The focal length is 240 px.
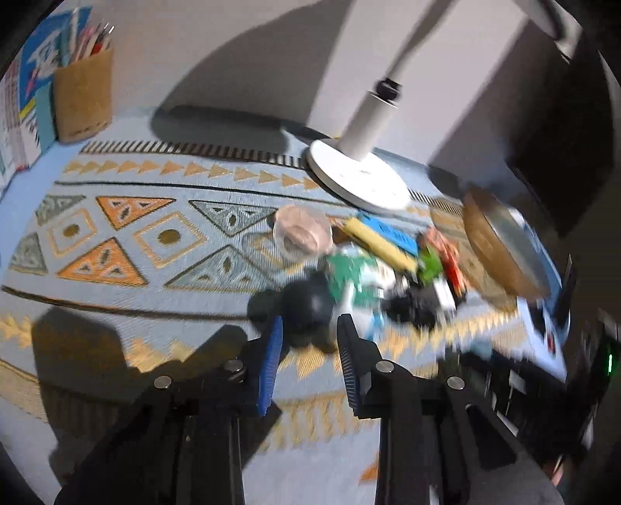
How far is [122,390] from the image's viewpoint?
0.298 feet

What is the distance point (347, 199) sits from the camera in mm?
268

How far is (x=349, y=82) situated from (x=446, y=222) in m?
0.28

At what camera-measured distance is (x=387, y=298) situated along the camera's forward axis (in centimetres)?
20.5

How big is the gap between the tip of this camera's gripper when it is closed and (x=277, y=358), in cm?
3.4

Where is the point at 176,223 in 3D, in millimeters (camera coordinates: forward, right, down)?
(173, -108, -29)

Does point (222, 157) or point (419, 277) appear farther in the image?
point (222, 157)

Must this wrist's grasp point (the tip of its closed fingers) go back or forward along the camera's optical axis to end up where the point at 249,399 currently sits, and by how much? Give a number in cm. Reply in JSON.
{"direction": "back", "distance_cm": 6.7}

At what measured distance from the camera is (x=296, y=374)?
140 millimetres

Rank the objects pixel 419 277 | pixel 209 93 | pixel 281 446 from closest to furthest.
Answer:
pixel 281 446
pixel 419 277
pixel 209 93

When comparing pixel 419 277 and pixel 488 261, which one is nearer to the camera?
pixel 419 277

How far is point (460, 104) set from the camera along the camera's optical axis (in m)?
0.31

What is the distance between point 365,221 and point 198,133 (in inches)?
9.41

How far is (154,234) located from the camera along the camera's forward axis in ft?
0.52

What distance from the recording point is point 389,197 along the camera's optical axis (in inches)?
11.38

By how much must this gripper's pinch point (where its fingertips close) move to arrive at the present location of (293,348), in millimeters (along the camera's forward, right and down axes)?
(20, -9, 24)

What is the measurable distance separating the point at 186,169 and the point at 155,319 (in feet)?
0.53

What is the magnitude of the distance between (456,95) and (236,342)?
1.633 ft

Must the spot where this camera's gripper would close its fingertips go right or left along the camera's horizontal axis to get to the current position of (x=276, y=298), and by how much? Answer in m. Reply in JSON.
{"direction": "left", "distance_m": 0.022}

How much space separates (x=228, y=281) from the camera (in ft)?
0.53

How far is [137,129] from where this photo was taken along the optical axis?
0.23m

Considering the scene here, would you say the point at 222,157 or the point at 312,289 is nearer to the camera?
the point at 312,289

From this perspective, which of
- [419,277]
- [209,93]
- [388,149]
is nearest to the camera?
[419,277]

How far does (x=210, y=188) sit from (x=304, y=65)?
228 millimetres

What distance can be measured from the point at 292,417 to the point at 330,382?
0.118 feet

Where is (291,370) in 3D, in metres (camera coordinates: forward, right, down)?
(0.141, -0.011, 0.071)

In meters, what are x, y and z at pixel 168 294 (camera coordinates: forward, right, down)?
(0.139, -0.094, 0.024)
